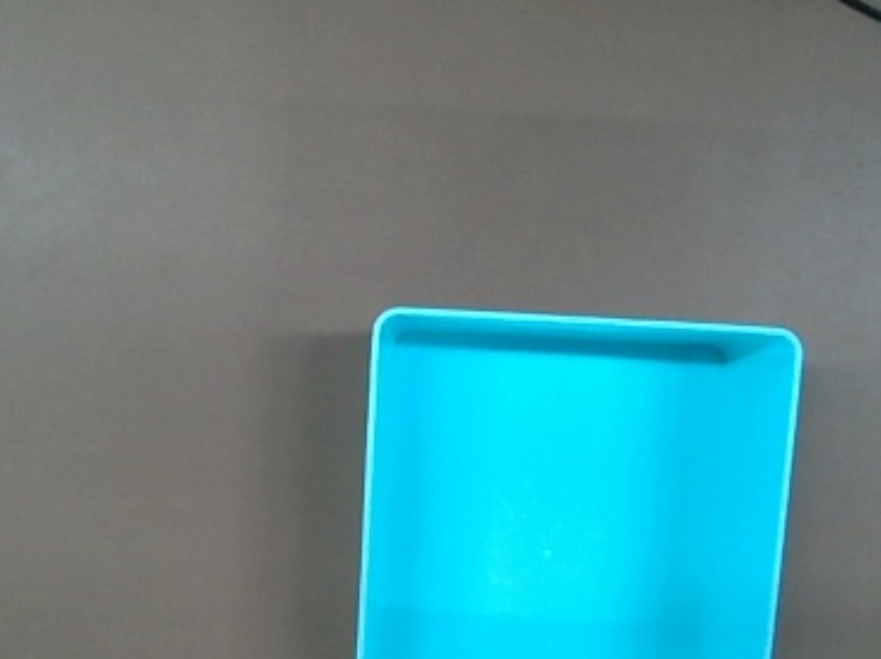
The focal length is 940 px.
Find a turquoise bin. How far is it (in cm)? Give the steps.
Pixel: (575, 474)
Endpoints: (362, 575), (774, 596)
Apparent span = √((774 - 362)² + (596 - 575)²) = 413 px
Real span ≈ 26.1 cm
Distance = focal length · real span / apparent span = 940 · 26.1 / 413 = 59.4 cm
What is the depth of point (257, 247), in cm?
62.3
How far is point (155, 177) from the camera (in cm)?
62.0
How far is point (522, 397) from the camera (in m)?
0.626
